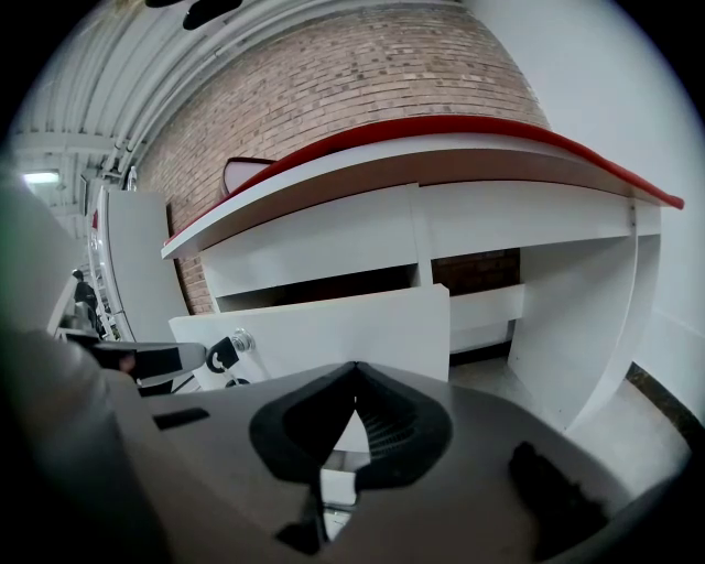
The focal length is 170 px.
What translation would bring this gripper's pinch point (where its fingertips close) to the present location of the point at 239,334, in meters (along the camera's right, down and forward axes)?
(-0.094, -0.007, 0.017)

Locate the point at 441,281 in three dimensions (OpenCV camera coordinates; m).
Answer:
(0.383, -0.001, 0.707)

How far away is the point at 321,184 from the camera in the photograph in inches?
4.48

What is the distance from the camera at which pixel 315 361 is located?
0.12 metres

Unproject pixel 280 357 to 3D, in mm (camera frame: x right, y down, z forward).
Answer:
(-62, 62, 122)

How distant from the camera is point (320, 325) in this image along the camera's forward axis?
114 millimetres

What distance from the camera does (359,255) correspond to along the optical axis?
0.17 meters

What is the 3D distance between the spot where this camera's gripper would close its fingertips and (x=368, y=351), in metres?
0.02

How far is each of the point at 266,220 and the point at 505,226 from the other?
10.73 inches

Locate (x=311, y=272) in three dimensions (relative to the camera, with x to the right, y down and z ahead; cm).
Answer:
(-5.0, -1.0, 18.0)

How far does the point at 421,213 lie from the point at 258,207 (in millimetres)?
149

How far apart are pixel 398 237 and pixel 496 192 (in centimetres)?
12.7

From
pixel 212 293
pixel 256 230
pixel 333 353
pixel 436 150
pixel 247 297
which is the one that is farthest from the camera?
pixel 247 297

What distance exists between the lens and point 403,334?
0.355 feet

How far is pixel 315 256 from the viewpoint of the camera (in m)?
0.17

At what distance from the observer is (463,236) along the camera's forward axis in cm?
15.6

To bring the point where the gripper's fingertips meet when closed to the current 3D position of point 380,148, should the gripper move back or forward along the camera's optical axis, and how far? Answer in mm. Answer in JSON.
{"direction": "back", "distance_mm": 20}

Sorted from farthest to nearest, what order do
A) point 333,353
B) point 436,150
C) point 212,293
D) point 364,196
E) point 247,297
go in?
point 247,297, point 212,293, point 364,196, point 333,353, point 436,150

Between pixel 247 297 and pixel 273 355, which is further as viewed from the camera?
pixel 247 297

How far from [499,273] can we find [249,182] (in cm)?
94.1

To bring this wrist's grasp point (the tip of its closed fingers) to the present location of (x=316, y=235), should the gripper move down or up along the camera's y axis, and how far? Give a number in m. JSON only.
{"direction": "up", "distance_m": 0.102}

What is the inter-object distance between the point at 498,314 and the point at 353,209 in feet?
2.35

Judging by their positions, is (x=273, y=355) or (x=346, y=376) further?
(x=273, y=355)

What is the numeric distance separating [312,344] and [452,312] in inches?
23.54

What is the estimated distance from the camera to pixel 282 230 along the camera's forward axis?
6.84 inches

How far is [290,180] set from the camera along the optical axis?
10.1 centimetres
